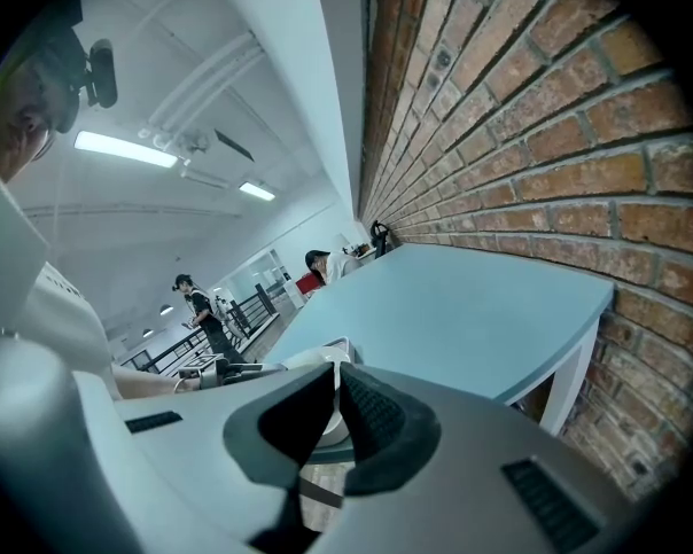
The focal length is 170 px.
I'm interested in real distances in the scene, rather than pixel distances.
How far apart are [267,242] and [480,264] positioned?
205.77 inches

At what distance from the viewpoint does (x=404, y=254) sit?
1.00 metres

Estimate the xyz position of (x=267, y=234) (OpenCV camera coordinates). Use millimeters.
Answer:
(-2301, -1259, 4739)

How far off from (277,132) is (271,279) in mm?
3916

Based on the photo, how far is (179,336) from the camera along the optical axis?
3.30m

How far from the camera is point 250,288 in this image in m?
5.00

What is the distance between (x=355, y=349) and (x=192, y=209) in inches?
181.87

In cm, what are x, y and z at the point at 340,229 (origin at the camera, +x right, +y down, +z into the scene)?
(-16.9, -129.4, 467.1)

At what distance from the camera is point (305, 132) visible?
2.51m

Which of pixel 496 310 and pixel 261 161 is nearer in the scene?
pixel 496 310

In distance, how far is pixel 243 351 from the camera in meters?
3.53

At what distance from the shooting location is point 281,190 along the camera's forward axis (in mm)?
4413

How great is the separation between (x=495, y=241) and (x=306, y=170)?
15.357ft

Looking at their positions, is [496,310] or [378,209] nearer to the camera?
[496,310]

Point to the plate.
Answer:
[316,357]

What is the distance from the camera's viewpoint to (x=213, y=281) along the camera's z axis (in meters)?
4.73

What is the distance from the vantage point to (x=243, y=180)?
2581 millimetres

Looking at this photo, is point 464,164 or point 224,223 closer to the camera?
point 464,164
